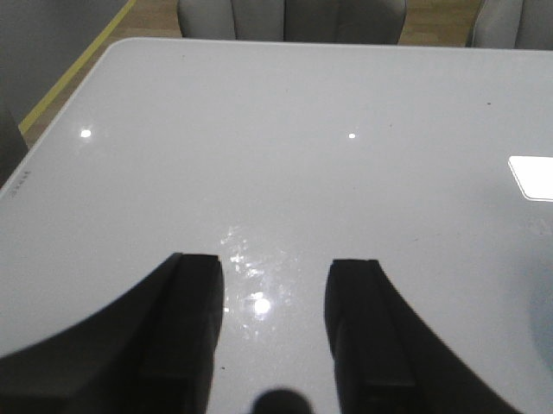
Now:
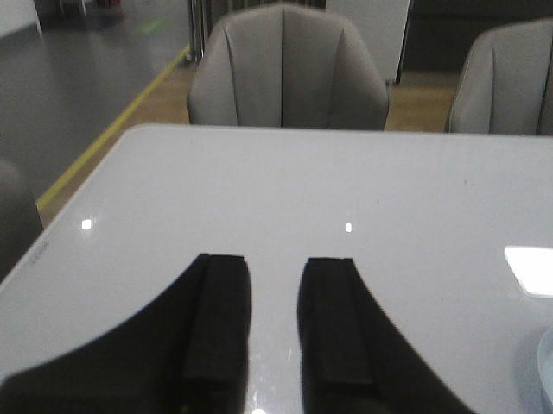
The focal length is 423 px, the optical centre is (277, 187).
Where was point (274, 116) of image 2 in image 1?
[276, 25]
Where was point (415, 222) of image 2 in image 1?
[429, 152]
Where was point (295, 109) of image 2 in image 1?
[299, 18]
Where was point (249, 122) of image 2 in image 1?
[248, 32]
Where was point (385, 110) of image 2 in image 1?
[401, 20]
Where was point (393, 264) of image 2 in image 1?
[403, 200]
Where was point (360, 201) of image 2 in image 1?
[370, 128]
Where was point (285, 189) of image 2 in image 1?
[287, 114]
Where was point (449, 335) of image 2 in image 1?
[461, 279]
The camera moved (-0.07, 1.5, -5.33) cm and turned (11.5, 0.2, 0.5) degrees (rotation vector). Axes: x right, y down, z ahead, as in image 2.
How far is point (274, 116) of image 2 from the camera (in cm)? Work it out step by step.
Same point in image 1: (276, 25)
Lens distortion: small
With the camera's turn undone = (276, 25) rotated by (-11.5, -0.2, -0.5) degrees = (274, 117)
Parallax in y = 117 - 116 = 1 px, too small to triangulate
Depth ≈ 111.0 cm
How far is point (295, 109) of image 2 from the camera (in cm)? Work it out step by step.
Same point in image 1: (299, 18)
Lens distortion: small
With the camera's turn undone = (299, 18) rotated by (-11.5, -0.2, -0.5) degrees = (295, 110)
Parallax in y = 110 - 109 = 1 px, too small to triangulate
Depth ≈ 110.6 cm
